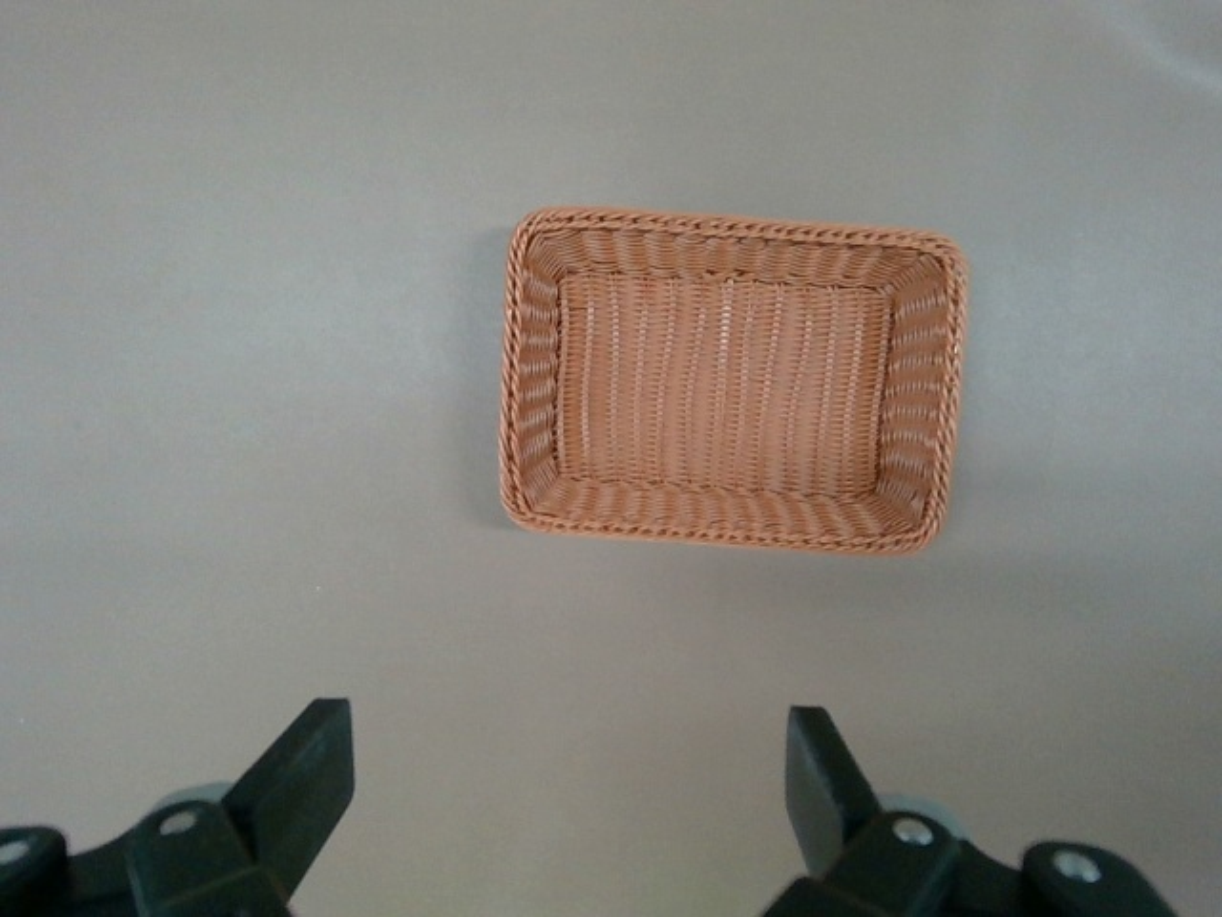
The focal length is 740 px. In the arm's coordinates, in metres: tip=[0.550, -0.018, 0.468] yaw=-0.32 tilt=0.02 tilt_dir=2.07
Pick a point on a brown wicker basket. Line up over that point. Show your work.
Brown wicker basket: pixel (726, 528)
Going straight down, the gripper lands at: (613, 502)
Gap right in the picture ≈ 0.090 m
Gap up in the picture ≈ -0.020 m
Picture right, in the arm's axes = (cos(yaw), sin(yaw)) = (cos(-0.32), sin(-0.32)) = (0.949, -0.315)
Picture up, in the arm's axes = (-sin(yaw), cos(yaw)) = (0.315, 0.949)
Move = gap right × picture right + gap up × picture up = 0.090 × (0.949, -0.315) + (-0.020) × (0.315, 0.949) = (0.079, -0.047) m
New position = tip + move = (0.550, -0.018) + (0.079, -0.047) = (0.629, -0.065) m
Length of the move = √(0.079² + (-0.047)²) = 0.092 m
Already lined up (within 0.02 m)? 0.092 ≥ 0.02, so no
